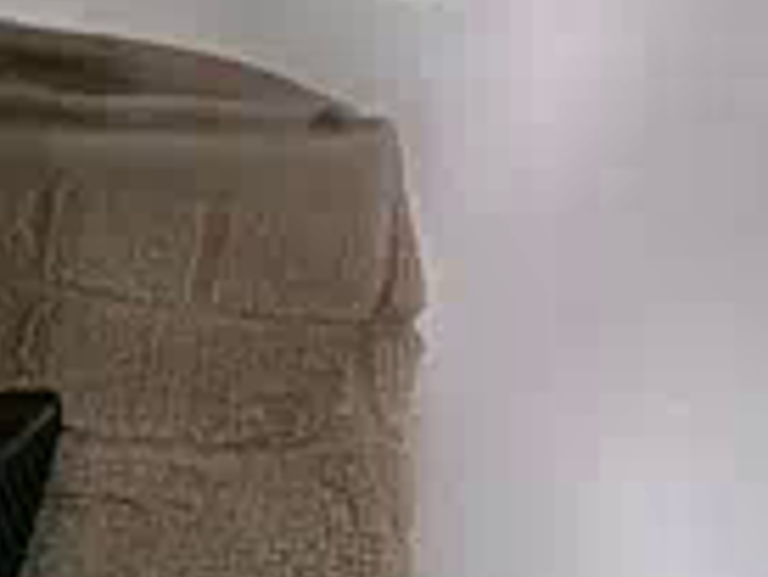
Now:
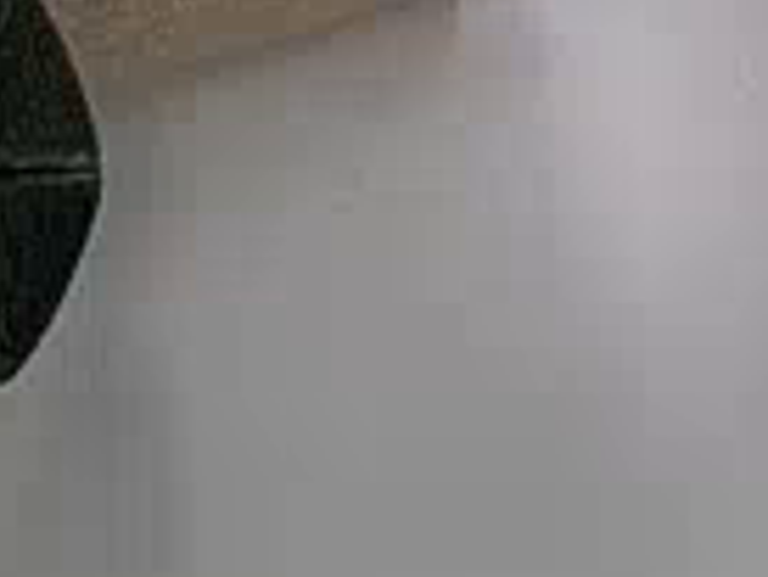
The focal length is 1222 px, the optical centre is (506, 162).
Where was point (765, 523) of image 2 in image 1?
out of view
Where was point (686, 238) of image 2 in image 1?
out of view
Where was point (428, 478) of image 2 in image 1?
out of view
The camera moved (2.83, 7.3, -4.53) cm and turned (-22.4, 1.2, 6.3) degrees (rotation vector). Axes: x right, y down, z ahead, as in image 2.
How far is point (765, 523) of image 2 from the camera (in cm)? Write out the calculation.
Match in image 1: out of view, so can't triangulate
Depth by eye ≈ 25.5 cm
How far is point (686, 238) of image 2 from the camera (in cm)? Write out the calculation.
Match in image 1: out of view, so can't triangulate
Depth by eye ≈ 28.8 cm
